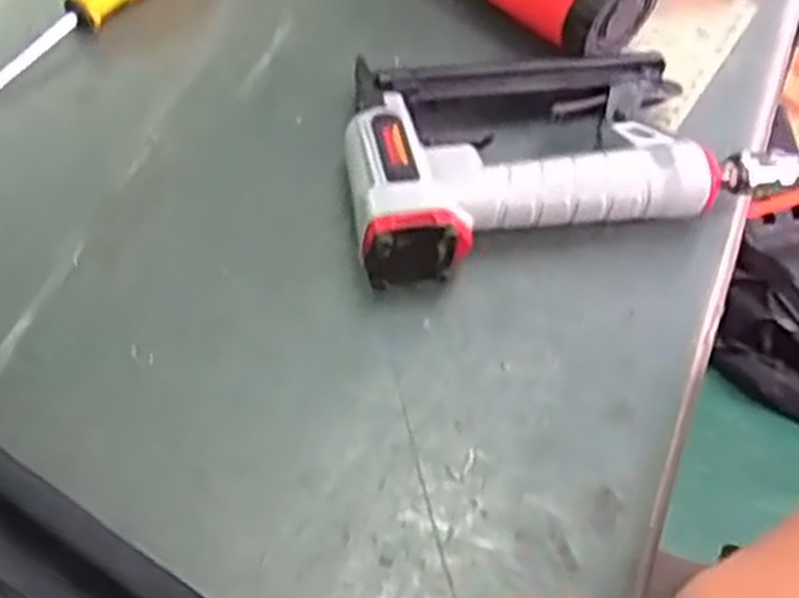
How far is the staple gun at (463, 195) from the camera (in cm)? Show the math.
Edges: (353, 216), (720, 164)
True size ≈ 19.9 cm
Apparent size = √((720 − 353)² + (216 − 164)²) = 371 px
Focal length ≈ 930 px
Distance = focal length × true size / apparent size = 930 × 19.9 / 371 = 49.9 cm
